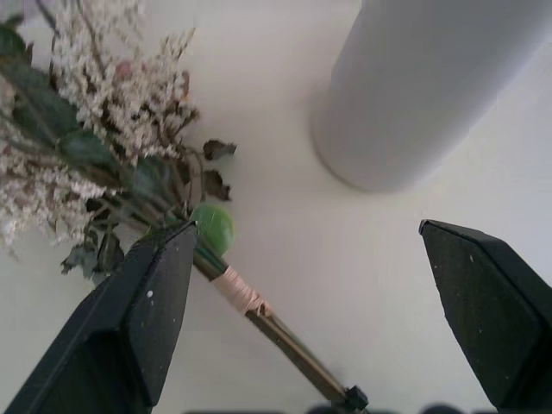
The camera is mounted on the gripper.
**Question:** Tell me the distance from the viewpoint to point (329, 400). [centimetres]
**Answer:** 16.1 centimeters

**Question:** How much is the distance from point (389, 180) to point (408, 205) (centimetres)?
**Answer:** 2.5 centimeters

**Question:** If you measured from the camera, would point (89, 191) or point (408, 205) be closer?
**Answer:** point (89, 191)

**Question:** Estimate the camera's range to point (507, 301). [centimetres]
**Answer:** 6.4 centimeters

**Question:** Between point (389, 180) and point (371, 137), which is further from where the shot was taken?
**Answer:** point (389, 180)

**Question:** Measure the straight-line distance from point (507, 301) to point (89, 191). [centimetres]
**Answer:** 15.3 centimeters

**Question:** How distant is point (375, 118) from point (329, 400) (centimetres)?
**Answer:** 13.4 centimeters

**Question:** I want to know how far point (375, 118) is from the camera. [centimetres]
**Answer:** 15.3 centimeters

